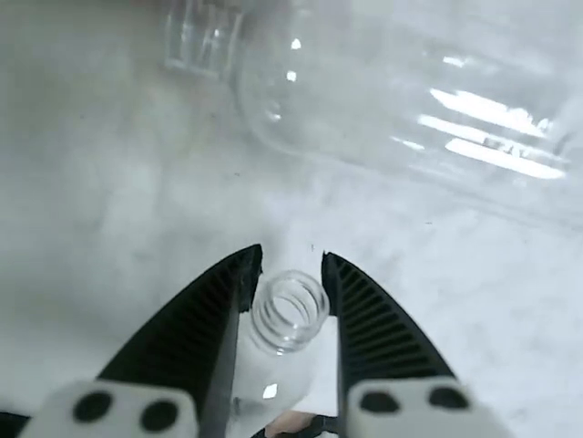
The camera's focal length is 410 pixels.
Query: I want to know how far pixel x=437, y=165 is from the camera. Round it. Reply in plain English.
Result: Along the camera's viewing axis, pixel x=437, y=165 is 5 in out.
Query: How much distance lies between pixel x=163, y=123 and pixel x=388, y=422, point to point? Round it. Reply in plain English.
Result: Measured in 3D, the distance from pixel x=163, y=123 to pixel x=388, y=422 is 4 in.
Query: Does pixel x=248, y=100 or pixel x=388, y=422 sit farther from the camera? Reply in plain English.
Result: Of pixel x=248, y=100 and pixel x=388, y=422, the more remote from the camera is pixel x=248, y=100.
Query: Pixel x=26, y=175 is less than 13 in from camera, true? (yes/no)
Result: Yes.
